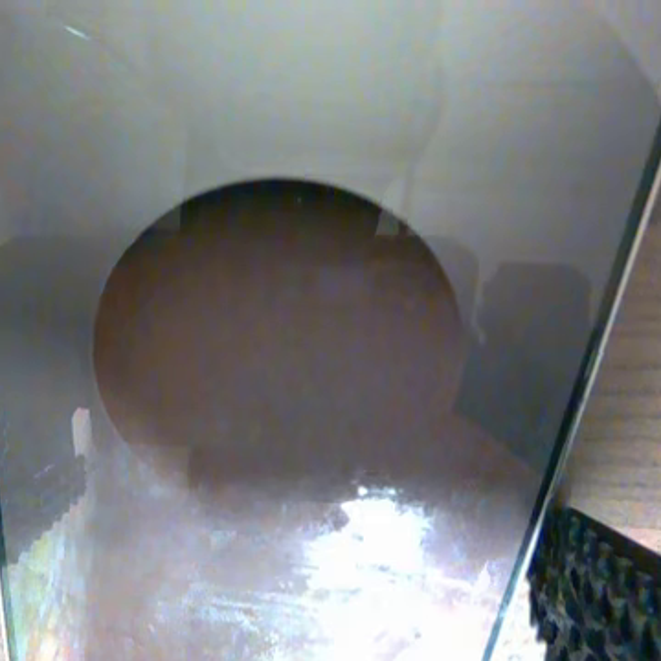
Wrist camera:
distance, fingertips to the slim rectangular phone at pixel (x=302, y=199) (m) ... 0.057
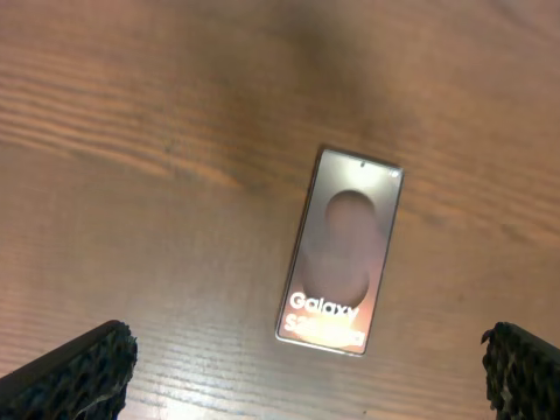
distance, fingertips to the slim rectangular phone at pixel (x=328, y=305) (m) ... 0.223
